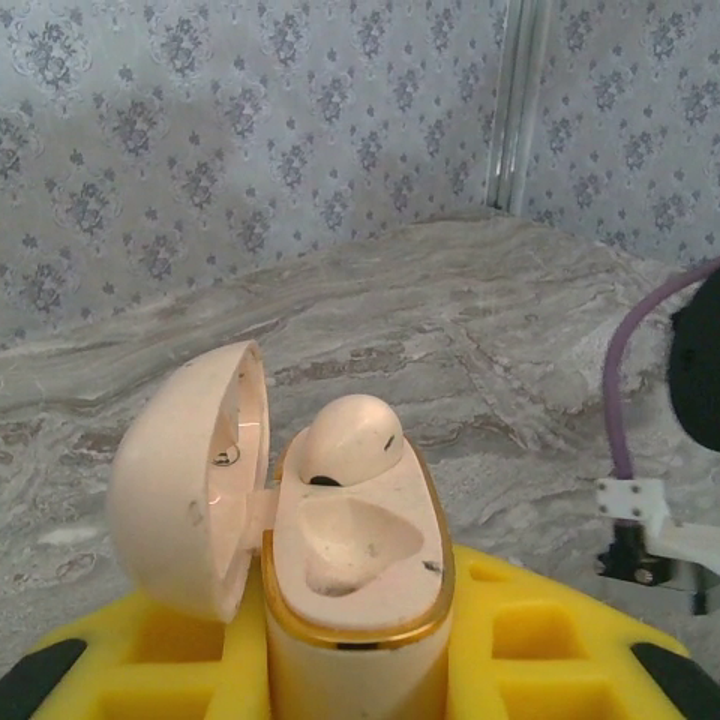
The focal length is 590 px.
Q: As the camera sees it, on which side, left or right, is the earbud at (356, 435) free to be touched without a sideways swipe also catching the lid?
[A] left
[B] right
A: [B]
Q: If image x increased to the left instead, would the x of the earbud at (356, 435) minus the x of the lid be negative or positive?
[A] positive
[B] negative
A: [B]
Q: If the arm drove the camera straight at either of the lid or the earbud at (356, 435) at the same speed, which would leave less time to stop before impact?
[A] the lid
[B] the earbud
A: [A]
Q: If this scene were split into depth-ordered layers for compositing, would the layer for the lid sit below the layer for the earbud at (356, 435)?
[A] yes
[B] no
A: [B]
